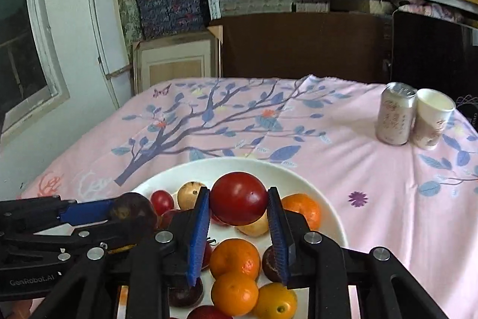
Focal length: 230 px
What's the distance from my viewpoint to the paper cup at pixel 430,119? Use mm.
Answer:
265 mm
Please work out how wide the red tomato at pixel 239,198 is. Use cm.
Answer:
2.9 cm
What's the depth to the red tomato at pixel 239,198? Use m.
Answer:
0.109 m
